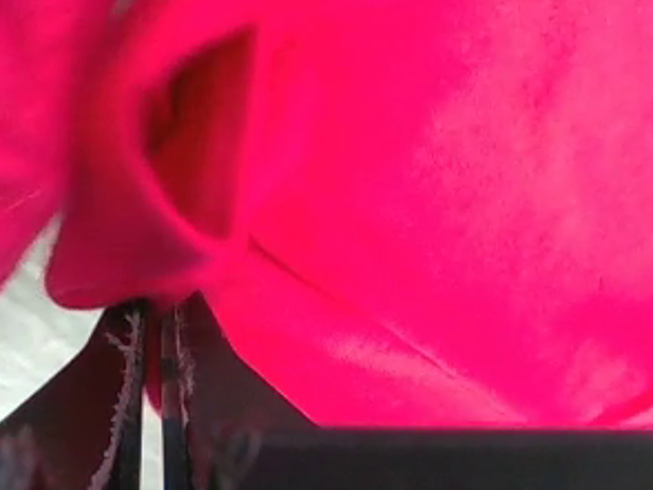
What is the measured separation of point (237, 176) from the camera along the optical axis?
146mm

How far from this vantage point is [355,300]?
0.624ft

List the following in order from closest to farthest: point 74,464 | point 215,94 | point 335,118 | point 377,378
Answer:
point 74,464
point 215,94
point 335,118
point 377,378

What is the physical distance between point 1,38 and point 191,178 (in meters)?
0.066

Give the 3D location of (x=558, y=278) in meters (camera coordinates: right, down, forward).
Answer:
(0.052, 0.007, 0.211)

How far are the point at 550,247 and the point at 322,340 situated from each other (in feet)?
0.189

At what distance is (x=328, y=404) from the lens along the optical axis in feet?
0.644

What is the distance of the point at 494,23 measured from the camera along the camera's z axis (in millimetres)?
184

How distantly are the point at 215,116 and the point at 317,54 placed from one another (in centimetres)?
3.1

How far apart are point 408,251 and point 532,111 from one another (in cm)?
4.0

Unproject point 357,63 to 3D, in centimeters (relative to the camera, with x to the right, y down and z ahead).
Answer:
(0.6, -3.6, 17.4)

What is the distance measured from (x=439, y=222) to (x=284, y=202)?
3.7 centimetres

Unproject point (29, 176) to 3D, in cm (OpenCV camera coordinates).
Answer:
(-3.2, -0.7, 9.0)

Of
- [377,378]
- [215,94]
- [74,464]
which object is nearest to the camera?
[74,464]

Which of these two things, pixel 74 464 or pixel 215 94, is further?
pixel 215 94

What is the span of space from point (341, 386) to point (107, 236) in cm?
7.5

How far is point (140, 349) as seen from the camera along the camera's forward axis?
0.111m

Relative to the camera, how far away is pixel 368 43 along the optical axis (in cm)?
17.3

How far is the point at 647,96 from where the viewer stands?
207 mm

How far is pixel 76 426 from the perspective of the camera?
8.3 cm

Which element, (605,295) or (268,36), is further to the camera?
(605,295)

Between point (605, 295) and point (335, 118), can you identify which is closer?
point (335, 118)

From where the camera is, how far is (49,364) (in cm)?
20.2
